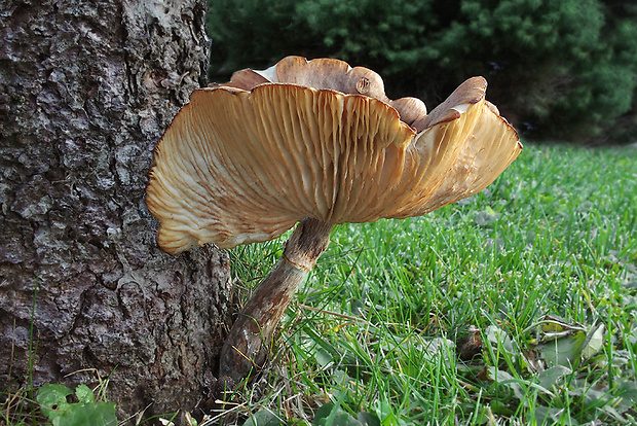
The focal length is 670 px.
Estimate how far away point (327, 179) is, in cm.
21.4
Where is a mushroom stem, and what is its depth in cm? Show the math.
Pixel: (272, 302)
Edge pixels: (227, 376), (320, 221)
Size in the image = sqrt((320 - 227)^2 + (376 - 221)^2) = 181 px
Physical size: about 7.0 cm
Depth = focal length * physical size / size in the image = 670 * 7.0 / 181 = 25.9 cm
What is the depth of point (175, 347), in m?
0.255
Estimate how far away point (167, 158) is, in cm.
22.6
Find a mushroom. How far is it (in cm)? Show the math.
Pixel: (310, 171)
Edge pixels: (159, 220), (498, 112)
Size in the image = sqrt((498 - 159)^2 + (220 - 112)^2) = 356 px
Physical size: about 11.6 cm
Depth = focal length * physical size / size in the image = 670 * 11.6 / 356 = 21.8 cm
